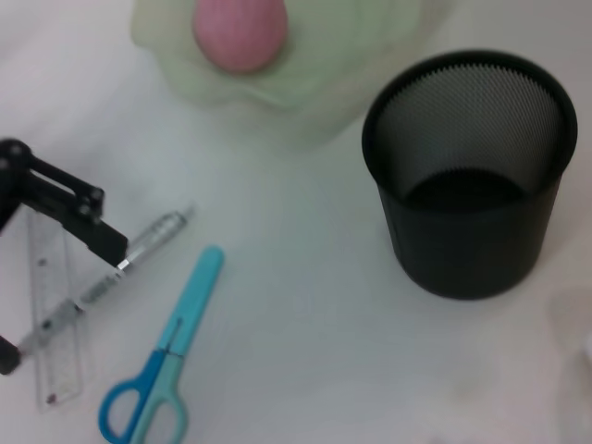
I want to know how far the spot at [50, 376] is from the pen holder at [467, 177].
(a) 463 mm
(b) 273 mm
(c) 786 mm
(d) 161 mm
b
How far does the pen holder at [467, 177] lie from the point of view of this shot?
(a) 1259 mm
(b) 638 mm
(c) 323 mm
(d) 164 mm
c
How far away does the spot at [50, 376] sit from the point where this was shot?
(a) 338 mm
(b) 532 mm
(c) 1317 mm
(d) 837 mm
a
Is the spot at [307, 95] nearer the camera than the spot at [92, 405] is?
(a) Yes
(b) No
b
